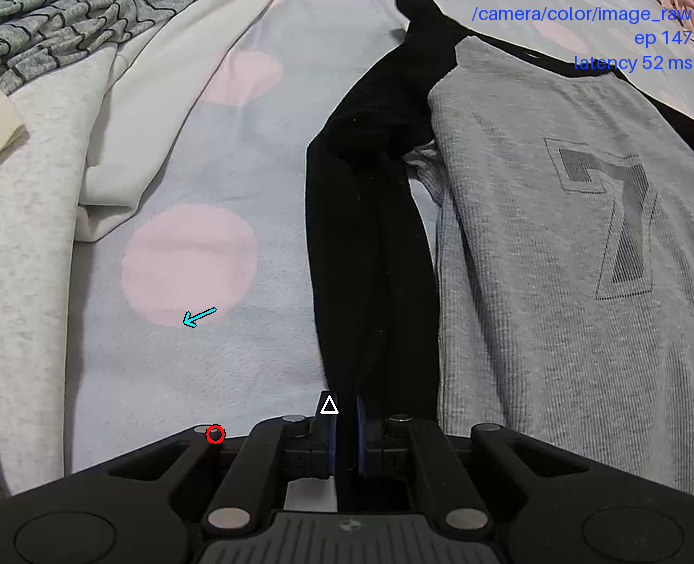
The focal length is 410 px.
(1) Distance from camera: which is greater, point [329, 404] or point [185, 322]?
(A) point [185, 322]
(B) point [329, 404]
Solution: A
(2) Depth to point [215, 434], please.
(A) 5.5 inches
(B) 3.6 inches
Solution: B
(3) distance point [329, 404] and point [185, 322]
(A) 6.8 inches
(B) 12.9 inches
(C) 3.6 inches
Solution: C
